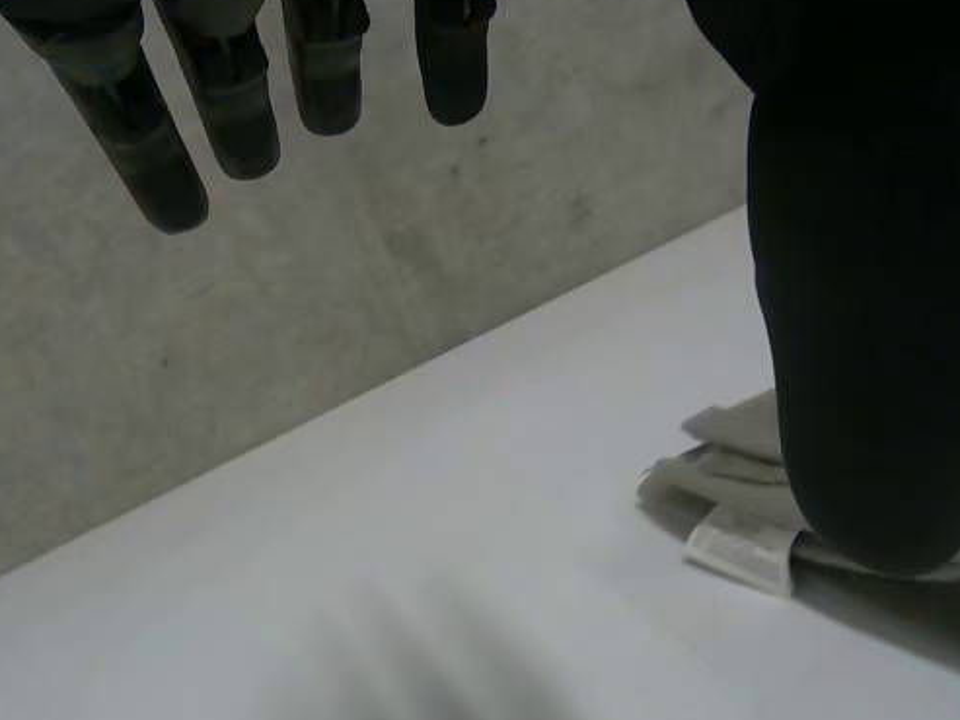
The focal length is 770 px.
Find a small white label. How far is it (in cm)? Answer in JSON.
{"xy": [733, 543], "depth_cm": 26.1}
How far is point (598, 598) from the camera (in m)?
0.283
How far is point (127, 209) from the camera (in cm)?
61.2
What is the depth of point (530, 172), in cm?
74.3
